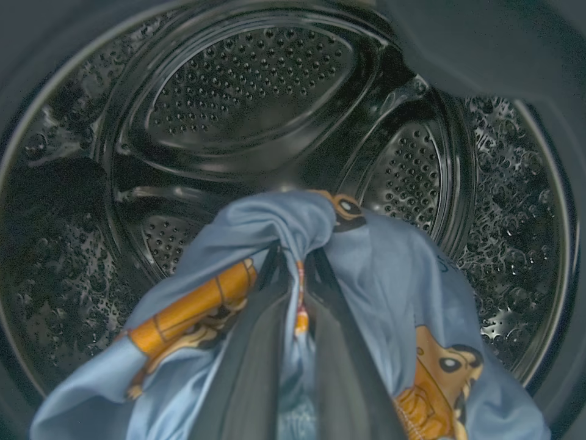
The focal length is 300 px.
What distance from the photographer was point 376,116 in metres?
0.39

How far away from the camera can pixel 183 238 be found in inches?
16.87

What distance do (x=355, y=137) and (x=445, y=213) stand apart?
6.15 inches

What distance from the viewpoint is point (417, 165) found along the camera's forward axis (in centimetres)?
40.1

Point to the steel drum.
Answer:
(253,91)

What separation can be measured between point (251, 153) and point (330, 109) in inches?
4.61

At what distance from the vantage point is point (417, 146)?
0.39 m

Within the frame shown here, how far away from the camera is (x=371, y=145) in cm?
39.9

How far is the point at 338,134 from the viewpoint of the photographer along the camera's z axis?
15.40 inches

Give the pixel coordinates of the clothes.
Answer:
(387,275)

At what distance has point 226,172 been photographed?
40.8cm

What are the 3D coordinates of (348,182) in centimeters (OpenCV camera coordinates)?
(7.7, -5.2, 41.2)

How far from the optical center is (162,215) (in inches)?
16.69

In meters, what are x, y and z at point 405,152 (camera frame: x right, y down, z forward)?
(0.153, -0.092, 0.401)

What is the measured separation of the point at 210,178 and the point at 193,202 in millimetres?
41
